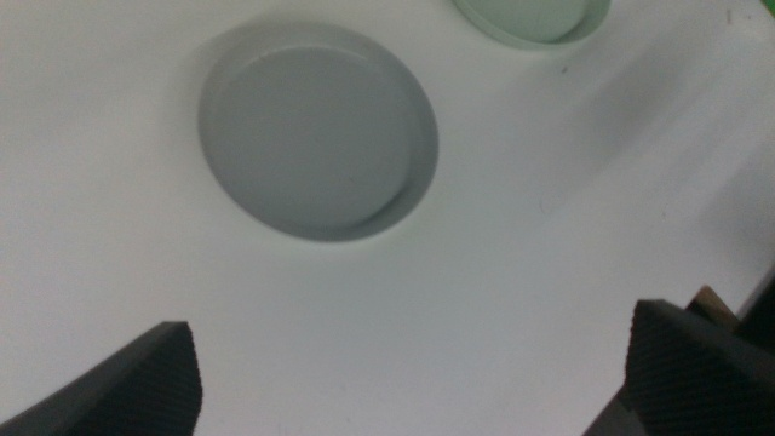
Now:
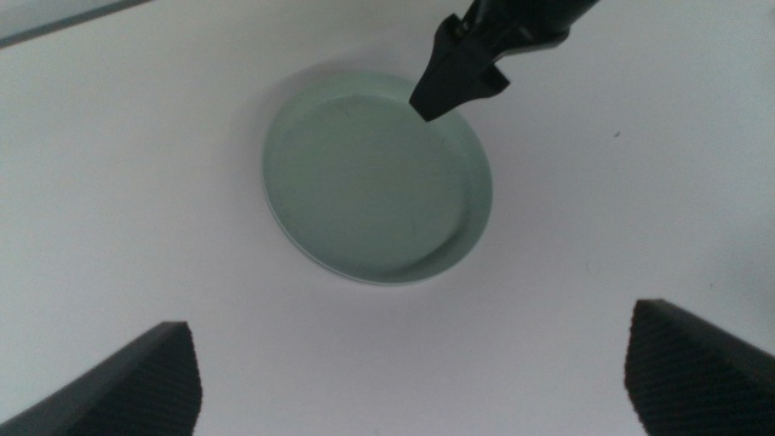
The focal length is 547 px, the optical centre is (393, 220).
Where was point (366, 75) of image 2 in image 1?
[300, 27]
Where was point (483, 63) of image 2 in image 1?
moved
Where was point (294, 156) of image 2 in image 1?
[232, 119]
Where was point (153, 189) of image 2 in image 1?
[83, 165]
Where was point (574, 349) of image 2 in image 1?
[531, 287]
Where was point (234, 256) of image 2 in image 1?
[177, 227]
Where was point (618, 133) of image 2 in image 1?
[564, 69]
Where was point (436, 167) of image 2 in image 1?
[381, 118]
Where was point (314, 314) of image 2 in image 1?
[267, 278]
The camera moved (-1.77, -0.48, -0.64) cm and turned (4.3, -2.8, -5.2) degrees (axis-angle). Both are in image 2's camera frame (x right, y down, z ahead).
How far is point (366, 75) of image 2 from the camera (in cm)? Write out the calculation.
Same point in image 1: (300, 27)
Lens distortion: small
Without the rotation = (300, 27) rotated by (-4.3, 2.8, 5.2) degrees = (345, 67)
Shift in x = 345 - 366 = -21 px
Pixels from centre = 345 - 393 = -48 px
Depth = (focal length × move right - pixels from centre × move ahead) / shift = (547 × (-1.77) - (-48) × (-0.64)) / (-21) = (-968.19 - 30.72) / (-21) = -998.91 / (-21) = 47.6 cm
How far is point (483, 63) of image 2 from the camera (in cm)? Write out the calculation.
Same point in image 1: it moved, so can't triangulate
Depth ≈ 33.0 cm
